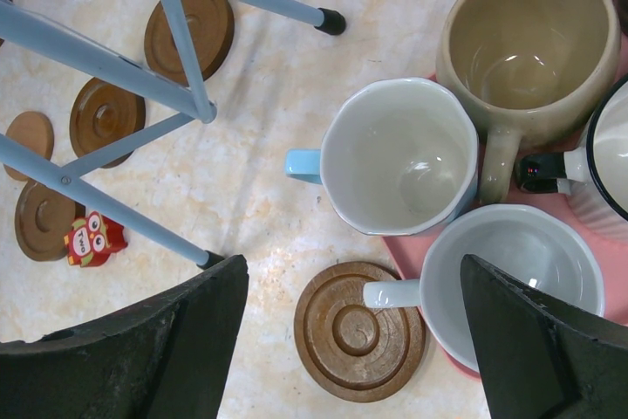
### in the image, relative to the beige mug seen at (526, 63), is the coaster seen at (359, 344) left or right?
Left

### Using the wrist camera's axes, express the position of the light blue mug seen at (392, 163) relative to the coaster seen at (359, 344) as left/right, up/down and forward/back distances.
0.024 metres right / 0.141 metres up / 0.030 metres back

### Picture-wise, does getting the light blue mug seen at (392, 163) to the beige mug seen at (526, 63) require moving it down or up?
Up

